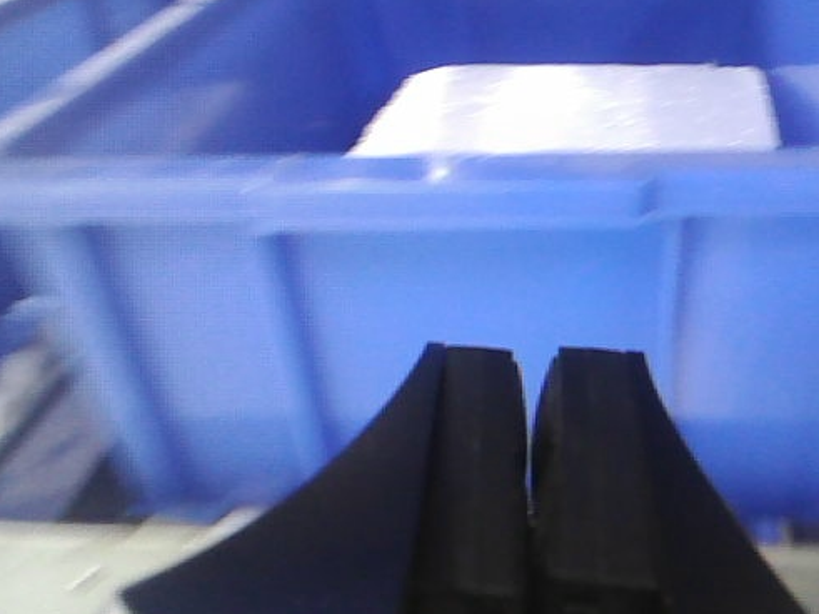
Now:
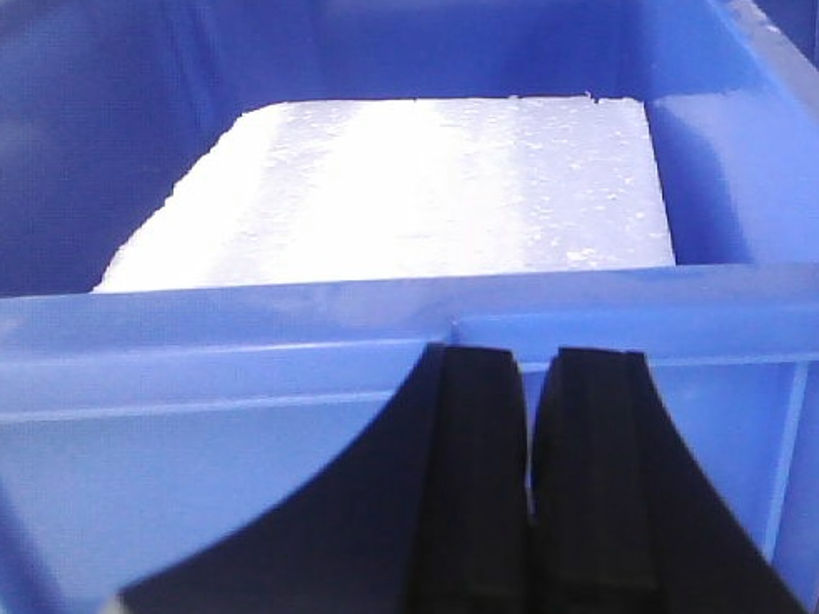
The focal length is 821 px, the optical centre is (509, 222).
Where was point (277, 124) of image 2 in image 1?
[445, 82]
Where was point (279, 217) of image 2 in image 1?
[460, 150]
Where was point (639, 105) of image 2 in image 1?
[759, 72]
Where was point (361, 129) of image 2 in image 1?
[515, 88]
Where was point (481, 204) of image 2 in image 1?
[624, 146]
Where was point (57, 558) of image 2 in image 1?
[350, 349]
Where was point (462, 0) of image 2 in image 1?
out of view
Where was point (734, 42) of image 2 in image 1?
out of view
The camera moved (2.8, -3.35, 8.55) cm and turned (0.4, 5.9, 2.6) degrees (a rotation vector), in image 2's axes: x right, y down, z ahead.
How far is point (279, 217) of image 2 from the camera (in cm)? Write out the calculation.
Same point in image 1: (460, 150)
Lens distortion: small
Corrected for the turn = (460, 150) rotated by (-0.4, -5.9, -2.6) degrees = (371, 159)
Disparity in x = 371 - 279 = 92 px
Pixels from centre = 371 - 509 = -138 px
Depth = (focal length · move right - pixels from centre · move ahead) / disparity = (821 · 2.8 - (-138) · 8.55) / 92 = (2298.8 - (-1179.9)) / 92 = 3478.7 / 92 = 37.8 cm
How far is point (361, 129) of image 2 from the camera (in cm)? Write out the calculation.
Same point in image 1: (515, 88)
Lens distortion: small
Corrected for the turn = (515, 88) rotated by (-0.4, -5.9, -2.6) degrees = (424, 95)
Disparity in x = 424 - 361 = 63 px
Pixels from centre = 424 - 509 = -85 px
Depth = (focal length · move right - pixels from centre · move ahead) / disparity = (821 · 2.8 - (-85) · 8.55) / 63 = (2298.8 - (-726.75)) / 63 = 3025.55 / 63 = 48.0 cm
